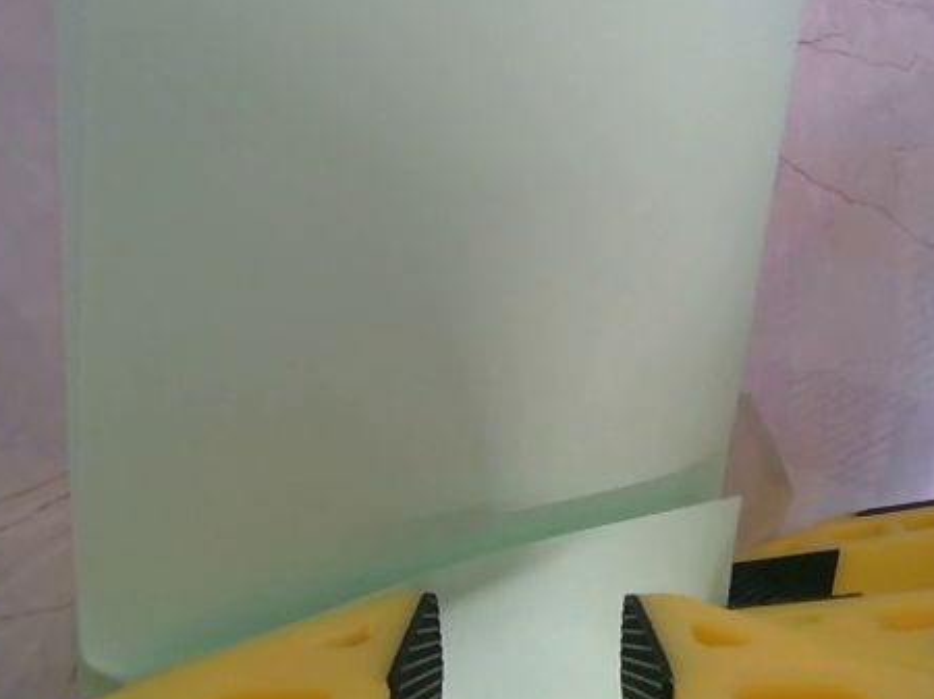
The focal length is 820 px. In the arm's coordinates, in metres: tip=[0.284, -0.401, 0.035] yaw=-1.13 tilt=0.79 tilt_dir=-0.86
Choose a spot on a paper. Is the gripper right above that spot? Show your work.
Paper: at (411, 200)
Spot straight below the gripper: (459, 590)
Error right in the image ≈ -0.005 m
Error up in the image ≈ 0.049 m
Image right, in the arm's axes = (cos(yaw), sin(yaw)) = (cos(-1.13), sin(-1.13)) = (0.427, -0.904)
Image up, in the arm's axes = (-sin(yaw), cos(yaw)) = (0.904, 0.427)
Move = error right × image right + error up × image up = -0.005 × (0.427, -0.904) + 0.049 × (0.904, 0.427) = (0.042, 0.025) m
Target = tip + move = (0.284, -0.401) + (0.042, 0.025) = (0.326, -0.376) m
Length of the move = √(0.042² + 0.025²) = 0.049 m
Lined up (within 0.02 m)? 0.049 ≥ 0.02, so no
